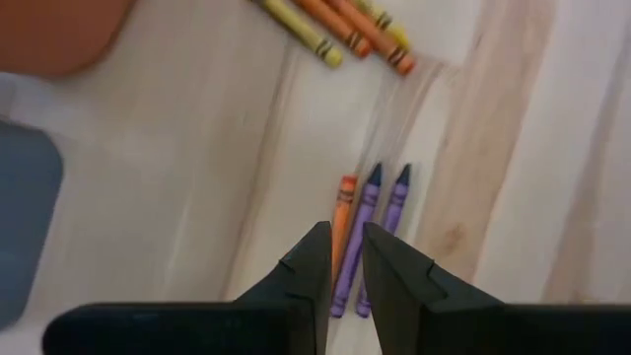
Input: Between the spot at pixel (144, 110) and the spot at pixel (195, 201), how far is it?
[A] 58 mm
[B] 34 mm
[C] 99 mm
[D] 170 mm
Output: [A] 58 mm
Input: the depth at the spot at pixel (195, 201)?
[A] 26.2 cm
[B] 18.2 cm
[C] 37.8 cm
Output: [B] 18.2 cm
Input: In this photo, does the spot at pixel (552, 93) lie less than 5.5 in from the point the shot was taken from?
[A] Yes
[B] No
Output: [B] No
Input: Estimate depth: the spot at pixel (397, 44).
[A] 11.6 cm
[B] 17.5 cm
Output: [B] 17.5 cm
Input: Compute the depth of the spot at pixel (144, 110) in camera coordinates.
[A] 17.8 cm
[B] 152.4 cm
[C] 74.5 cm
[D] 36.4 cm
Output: [A] 17.8 cm
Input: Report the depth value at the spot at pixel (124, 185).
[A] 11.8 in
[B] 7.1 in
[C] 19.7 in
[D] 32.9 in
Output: [B] 7.1 in
